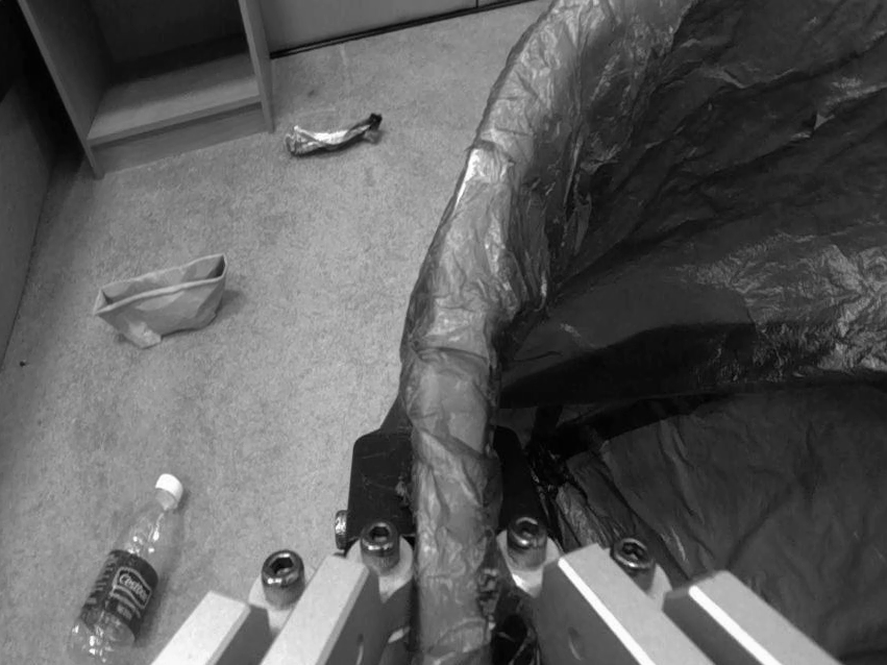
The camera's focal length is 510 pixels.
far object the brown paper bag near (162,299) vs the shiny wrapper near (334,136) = shiny wrapper
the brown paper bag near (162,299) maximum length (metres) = 0.172
